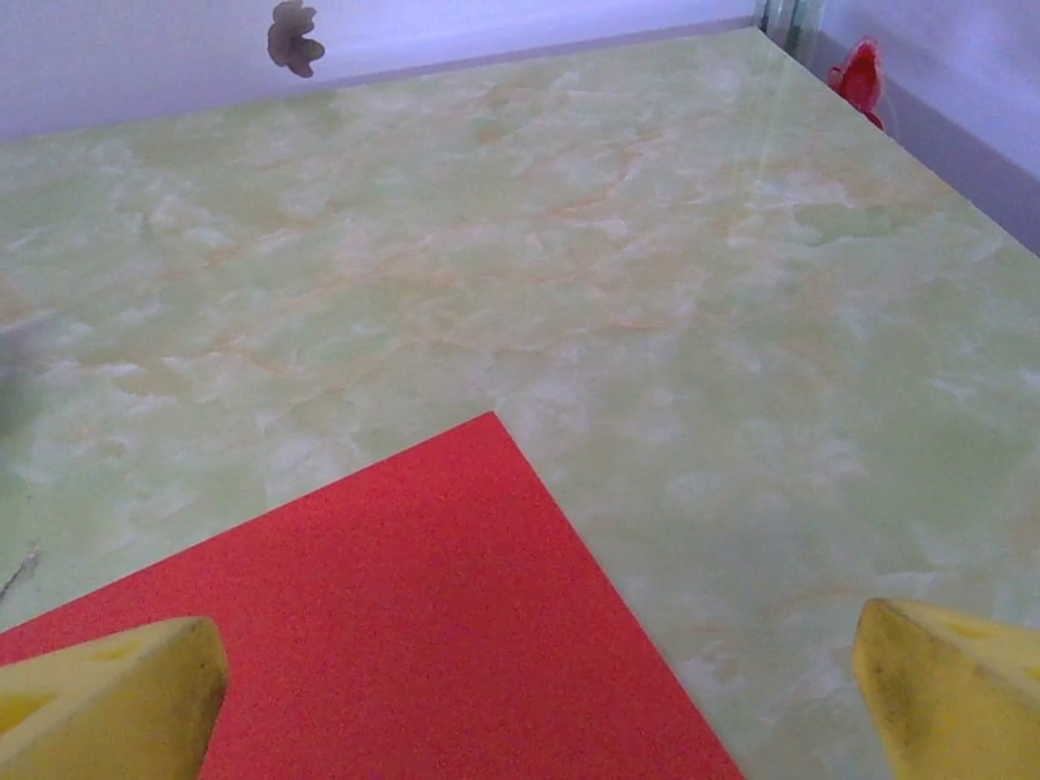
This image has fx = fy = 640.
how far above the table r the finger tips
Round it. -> 7 cm
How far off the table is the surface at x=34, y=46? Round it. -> 4 cm
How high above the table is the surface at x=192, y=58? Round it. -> 2 cm
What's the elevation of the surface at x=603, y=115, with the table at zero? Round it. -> 0 cm
